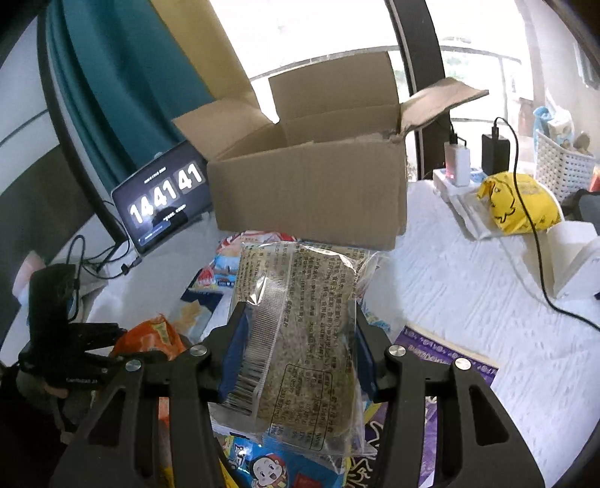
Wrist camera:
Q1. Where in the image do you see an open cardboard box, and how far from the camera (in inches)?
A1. (x=311, y=191), 10 in

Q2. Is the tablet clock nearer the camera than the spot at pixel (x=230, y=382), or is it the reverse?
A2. the spot at pixel (x=230, y=382)

